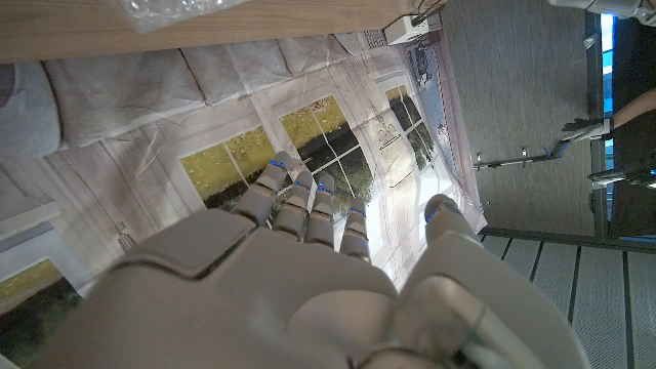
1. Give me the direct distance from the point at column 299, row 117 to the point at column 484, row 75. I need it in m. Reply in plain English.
The segment joining the point at column 299, row 117 and the point at column 484, row 75 has a length of 1.755 m.
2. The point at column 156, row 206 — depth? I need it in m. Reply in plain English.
The point at column 156, row 206 lies at roughly 0.351 m from the camera.
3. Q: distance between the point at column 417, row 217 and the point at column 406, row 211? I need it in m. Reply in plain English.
A straight line from the point at column 417, row 217 to the point at column 406, row 211 would be 0.078 m long.
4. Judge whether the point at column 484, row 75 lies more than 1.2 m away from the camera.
Yes.
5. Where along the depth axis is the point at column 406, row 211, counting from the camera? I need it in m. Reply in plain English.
The camera is separated from the point at column 406, row 211 by 0.709 m.
